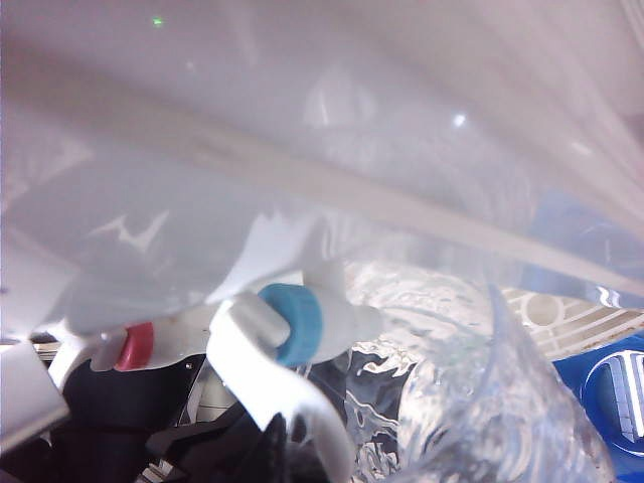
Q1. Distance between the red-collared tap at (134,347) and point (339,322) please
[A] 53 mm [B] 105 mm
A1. [B]

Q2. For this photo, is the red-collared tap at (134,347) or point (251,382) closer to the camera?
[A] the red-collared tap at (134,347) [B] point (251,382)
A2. [B]

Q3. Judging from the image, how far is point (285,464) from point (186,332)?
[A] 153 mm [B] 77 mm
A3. [A]

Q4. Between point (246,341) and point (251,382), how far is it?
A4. 10 mm.

